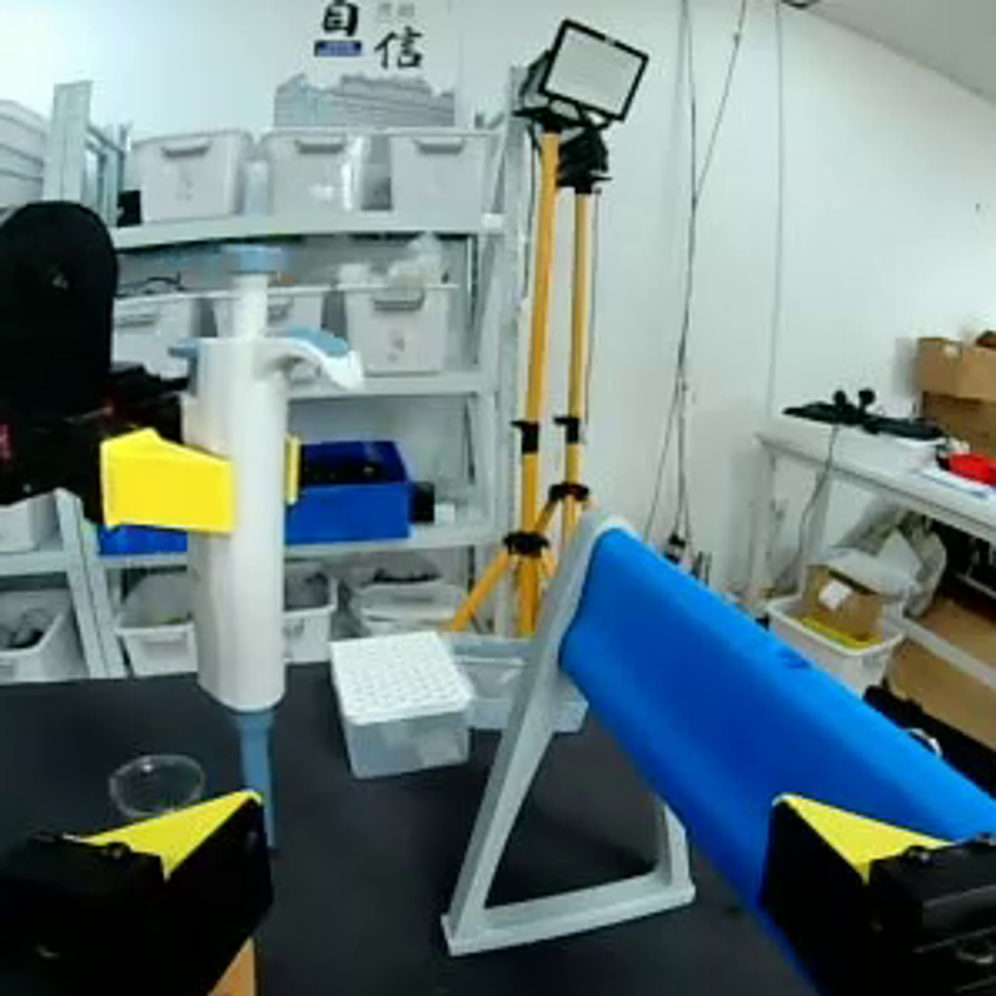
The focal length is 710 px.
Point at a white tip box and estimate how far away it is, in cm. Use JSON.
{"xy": [402, 703], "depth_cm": 55.0}
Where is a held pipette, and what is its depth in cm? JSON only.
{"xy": [235, 529], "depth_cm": 19.1}
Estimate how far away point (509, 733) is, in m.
0.35
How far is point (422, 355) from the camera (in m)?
1.70
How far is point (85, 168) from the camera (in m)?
1.33
